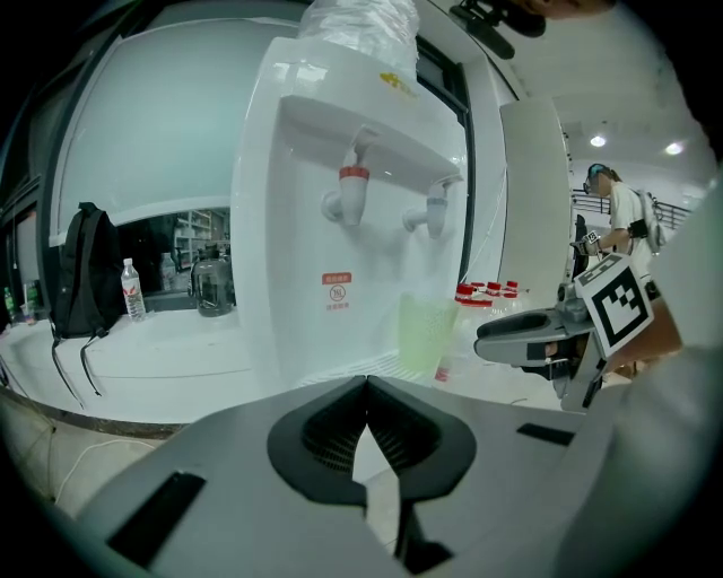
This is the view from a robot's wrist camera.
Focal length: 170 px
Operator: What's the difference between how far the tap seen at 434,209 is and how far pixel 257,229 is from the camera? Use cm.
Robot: 6.7 centimetres.
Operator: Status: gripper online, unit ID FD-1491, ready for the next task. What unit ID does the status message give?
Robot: The unit ID given is FD-1491.
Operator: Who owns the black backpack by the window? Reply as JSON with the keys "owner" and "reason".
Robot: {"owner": null, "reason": "The photo doesn't show who the backpack belongs to."}
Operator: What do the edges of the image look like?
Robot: The corners are dark and the view is curved, as with a fisheye lens.
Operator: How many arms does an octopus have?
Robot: An octopus has eight arms.
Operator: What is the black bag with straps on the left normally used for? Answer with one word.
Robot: Carrying
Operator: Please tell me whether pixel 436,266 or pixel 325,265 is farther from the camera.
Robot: Pixel 436,266.
